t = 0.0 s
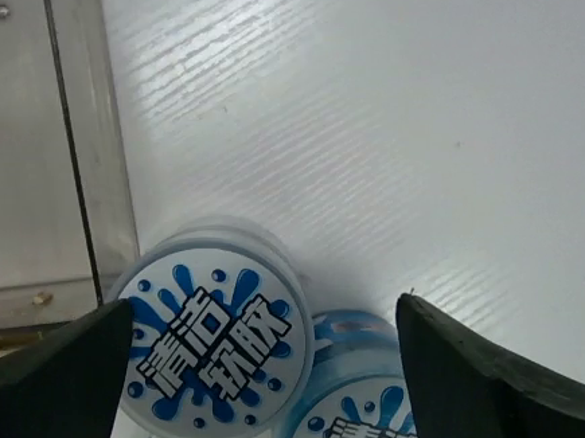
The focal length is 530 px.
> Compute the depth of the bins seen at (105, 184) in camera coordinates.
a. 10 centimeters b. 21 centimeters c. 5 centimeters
b. 21 centimeters
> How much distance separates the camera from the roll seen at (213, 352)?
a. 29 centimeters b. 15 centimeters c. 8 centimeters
b. 15 centimeters
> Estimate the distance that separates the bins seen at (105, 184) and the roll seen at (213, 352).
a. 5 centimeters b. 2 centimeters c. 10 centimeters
c. 10 centimeters
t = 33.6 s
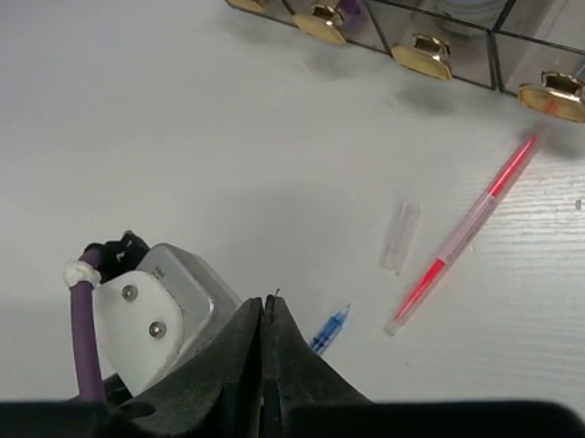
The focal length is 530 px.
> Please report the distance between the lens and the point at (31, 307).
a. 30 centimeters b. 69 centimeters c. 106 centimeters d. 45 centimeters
d. 45 centimeters
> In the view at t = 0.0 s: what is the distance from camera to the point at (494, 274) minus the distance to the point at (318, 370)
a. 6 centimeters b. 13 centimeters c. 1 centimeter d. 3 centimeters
a. 6 centimeters
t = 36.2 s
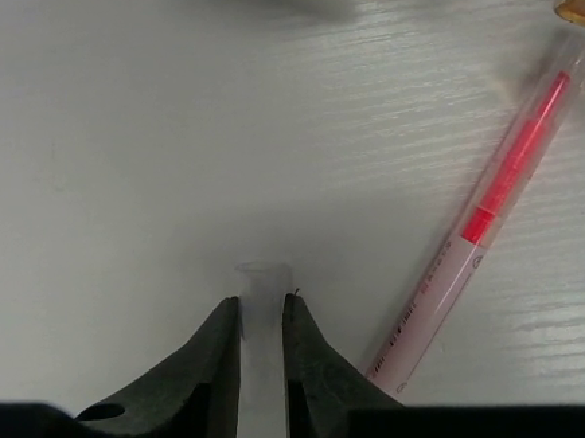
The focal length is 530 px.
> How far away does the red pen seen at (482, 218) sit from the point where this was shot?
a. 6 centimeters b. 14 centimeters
b. 14 centimeters
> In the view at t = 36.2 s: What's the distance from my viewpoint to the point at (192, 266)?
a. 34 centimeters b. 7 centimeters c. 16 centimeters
c. 16 centimeters
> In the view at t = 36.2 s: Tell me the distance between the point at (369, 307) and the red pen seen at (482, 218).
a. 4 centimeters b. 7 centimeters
a. 4 centimeters
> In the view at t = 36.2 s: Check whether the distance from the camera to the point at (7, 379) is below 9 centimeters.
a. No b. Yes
a. No
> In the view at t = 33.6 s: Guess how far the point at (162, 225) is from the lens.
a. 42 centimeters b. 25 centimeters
a. 42 centimeters
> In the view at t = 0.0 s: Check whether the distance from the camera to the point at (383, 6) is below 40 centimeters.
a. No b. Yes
b. Yes
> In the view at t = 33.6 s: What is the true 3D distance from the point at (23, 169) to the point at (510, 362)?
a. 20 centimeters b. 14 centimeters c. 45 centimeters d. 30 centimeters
c. 45 centimeters
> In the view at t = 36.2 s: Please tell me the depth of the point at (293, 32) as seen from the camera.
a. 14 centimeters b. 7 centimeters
a. 14 centimeters
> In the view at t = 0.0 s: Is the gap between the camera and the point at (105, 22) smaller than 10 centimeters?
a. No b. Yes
a. No
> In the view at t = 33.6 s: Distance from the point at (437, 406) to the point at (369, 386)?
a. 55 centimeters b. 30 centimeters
b. 30 centimeters
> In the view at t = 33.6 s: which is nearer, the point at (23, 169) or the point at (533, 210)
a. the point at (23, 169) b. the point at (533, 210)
b. the point at (533, 210)
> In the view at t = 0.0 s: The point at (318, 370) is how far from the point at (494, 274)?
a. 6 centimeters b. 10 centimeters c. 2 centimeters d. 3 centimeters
b. 10 centimeters
